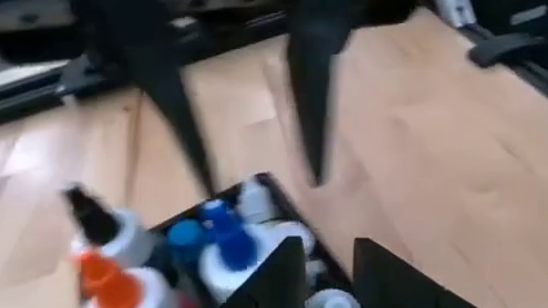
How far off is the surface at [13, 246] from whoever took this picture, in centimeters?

33.2 centimeters.

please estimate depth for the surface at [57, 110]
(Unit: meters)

0.506 meters.

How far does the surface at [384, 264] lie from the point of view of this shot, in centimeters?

8.5 centimeters.

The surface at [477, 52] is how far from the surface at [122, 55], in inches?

12.9 inches.

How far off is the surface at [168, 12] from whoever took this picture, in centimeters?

14.3 centimeters.

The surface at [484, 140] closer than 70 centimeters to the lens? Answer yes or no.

Yes.

